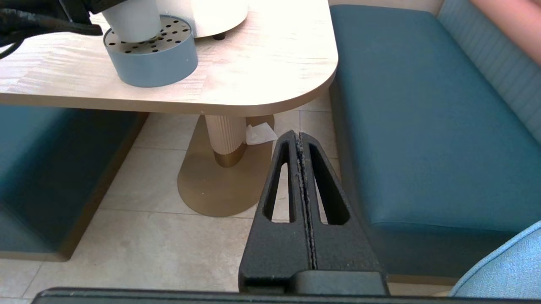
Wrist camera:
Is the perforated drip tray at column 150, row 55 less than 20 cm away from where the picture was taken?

no

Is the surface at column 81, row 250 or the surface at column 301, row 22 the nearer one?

the surface at column 301, row 22

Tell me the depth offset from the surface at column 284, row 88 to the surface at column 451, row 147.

about 33.2 cm

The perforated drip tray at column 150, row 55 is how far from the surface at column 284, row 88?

about 17.9 cm

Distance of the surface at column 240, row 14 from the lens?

about 46.9 cm

